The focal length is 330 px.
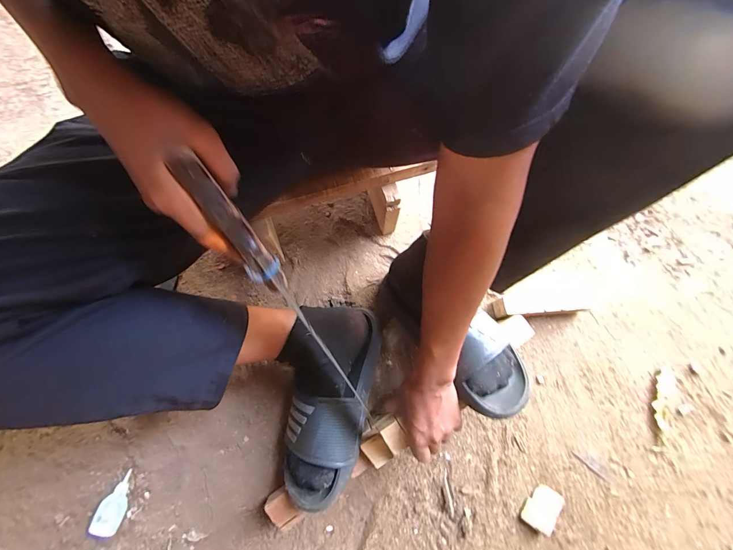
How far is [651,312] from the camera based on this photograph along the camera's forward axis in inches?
23.49

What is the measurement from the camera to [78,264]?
0.27 metres

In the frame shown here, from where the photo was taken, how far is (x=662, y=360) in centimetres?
56.2

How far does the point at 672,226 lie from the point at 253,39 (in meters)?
0.82

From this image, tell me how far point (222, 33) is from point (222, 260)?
15.31 inches

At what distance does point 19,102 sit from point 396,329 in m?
0.92

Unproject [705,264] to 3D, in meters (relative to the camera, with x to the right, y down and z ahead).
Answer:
(0.649, -0.021, 0.648)

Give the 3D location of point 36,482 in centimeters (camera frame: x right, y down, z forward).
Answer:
(-48.1, 30.1, 46.5)

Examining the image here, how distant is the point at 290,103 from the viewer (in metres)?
0.38

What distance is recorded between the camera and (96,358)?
28.9cm

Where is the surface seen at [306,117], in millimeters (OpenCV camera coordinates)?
(-73, -188, 389)

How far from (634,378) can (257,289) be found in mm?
638

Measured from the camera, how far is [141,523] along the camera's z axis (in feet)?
1.53

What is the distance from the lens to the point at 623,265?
25.28 inches

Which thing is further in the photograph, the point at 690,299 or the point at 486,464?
the point at 690,299

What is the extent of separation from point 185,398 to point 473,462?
414mm

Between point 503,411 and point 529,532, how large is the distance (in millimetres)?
232

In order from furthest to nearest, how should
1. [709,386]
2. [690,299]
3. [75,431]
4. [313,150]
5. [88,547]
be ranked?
[690,299], [709,386], [75,431], [88,547], [313,150]

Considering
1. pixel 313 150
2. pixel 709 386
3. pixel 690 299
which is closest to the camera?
pixel 313 150

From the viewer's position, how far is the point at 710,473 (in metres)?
0.52

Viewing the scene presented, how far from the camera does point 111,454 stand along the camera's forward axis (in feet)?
1.60

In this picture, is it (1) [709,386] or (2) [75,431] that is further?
(1) [709,386]

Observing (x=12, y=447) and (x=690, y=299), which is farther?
(x=690, y=299)
